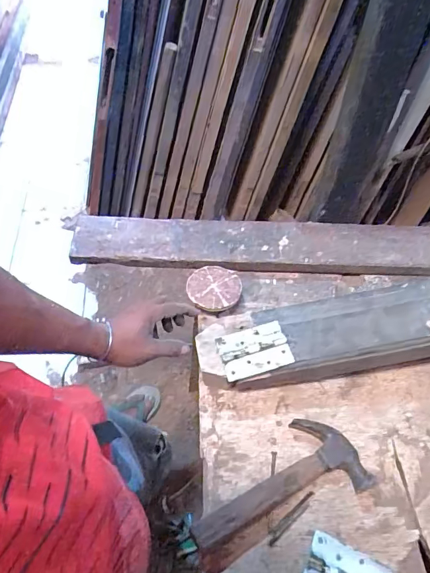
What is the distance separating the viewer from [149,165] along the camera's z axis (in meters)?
1.798

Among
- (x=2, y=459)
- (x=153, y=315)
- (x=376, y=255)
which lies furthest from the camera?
(x=376, y=255)

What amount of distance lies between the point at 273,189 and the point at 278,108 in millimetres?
368

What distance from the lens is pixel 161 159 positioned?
166.6 cm

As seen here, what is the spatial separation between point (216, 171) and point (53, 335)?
124.8cm

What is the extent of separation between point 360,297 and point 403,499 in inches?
11.30

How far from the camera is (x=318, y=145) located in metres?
1.554

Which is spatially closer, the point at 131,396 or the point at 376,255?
the point at 376,255

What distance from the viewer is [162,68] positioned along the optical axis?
1329 mm

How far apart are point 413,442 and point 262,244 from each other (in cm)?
39.9

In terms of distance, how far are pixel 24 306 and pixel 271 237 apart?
1.524 ft

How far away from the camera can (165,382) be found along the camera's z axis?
1.320 m

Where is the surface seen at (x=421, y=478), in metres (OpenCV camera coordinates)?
(0.284, 0.264, 0.571)

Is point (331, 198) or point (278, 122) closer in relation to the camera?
point (278, 122)

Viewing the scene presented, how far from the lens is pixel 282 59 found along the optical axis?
1244mm

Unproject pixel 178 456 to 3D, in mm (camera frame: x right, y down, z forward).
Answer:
(-105, 497, 1213)

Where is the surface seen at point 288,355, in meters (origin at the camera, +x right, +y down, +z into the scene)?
(0.104, 0.099, 0.594)

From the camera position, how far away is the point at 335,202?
1.735 metres

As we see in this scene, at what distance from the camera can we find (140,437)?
2.432 feet

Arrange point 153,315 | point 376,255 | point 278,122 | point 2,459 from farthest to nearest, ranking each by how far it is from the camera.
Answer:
point 278,122 > point 376,255 > point 153,315 > point 2,459

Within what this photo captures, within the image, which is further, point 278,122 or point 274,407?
point 278,122

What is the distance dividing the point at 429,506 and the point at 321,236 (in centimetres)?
45.6

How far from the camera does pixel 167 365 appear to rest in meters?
1.320
